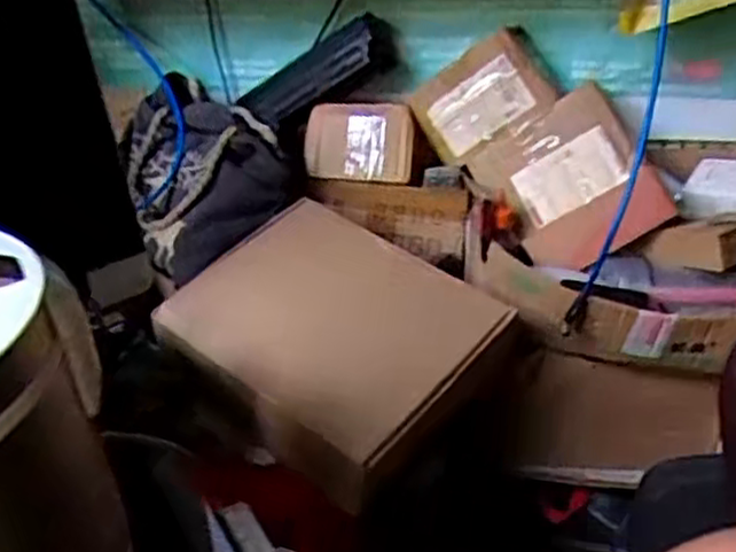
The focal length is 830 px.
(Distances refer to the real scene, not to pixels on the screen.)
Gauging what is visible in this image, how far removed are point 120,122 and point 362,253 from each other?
42.5 cm

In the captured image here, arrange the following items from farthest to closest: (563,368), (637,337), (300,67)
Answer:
(300,67)
(563,368)
(637,337)

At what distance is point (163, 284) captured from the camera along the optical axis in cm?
116.6

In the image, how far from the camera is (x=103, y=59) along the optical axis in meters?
1.242

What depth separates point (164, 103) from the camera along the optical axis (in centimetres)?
116.9

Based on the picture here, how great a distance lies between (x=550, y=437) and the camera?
109.5cm

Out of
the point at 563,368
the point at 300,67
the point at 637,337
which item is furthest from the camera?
the point at 300,67

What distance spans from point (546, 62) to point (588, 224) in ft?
0.719

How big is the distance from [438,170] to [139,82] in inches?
19.53

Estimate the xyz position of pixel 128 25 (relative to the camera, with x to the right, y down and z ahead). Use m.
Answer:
(-0.352, -0.368, 1.216)

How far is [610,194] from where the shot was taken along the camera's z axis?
1032mm

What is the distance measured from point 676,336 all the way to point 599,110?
0.287 meters

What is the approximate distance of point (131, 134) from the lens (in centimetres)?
117.0

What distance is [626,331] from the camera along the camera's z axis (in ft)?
3.062

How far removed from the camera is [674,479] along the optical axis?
1.003m

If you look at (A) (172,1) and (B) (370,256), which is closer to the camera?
(B) (370,256)

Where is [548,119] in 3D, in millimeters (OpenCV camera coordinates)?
(224, -193, 1023)

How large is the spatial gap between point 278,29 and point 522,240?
1.468ft

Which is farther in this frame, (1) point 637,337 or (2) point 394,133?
(2) point 394,133

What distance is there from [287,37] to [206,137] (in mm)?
178

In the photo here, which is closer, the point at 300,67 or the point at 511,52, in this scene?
the point at 511,52

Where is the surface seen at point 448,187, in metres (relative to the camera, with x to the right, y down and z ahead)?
(0.104, -0.114, 1.065)

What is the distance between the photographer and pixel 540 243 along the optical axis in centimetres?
101.5
